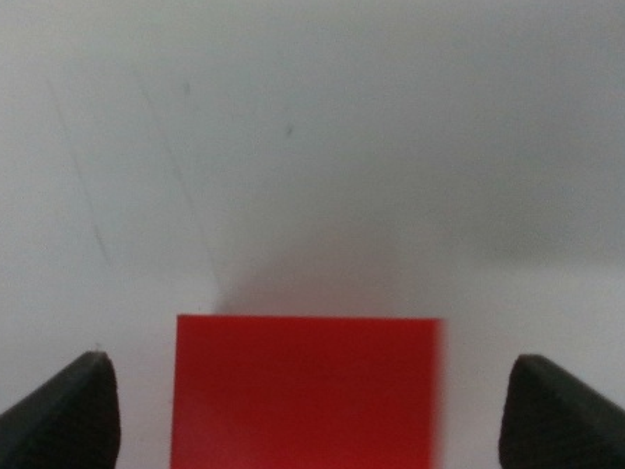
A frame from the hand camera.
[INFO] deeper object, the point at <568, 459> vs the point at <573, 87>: the point at <573, 87>
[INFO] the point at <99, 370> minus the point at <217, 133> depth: -63 mm
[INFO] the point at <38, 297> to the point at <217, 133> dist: 65 mm
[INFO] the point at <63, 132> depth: 168 mm
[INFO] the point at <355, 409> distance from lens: 123 mm
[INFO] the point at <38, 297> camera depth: 167 mm
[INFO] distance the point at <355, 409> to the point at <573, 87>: 113 mm
